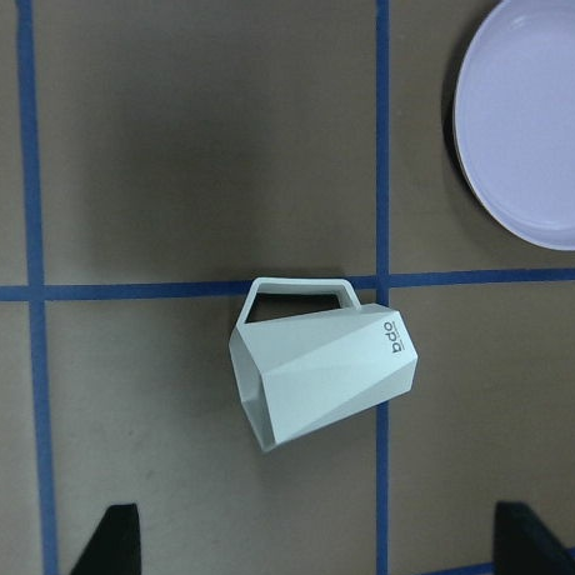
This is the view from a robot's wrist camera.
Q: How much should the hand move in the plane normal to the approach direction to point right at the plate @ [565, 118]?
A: The sideways and vertical offset from the gripper's axis to the plate @ [565, 118] is 0.213 metres right and 0.169 metres up.
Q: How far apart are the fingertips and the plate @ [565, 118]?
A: The plate @ [565, 118] sits 0.409 metres from the gripper's fingertips.
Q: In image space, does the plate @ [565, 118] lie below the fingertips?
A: No.
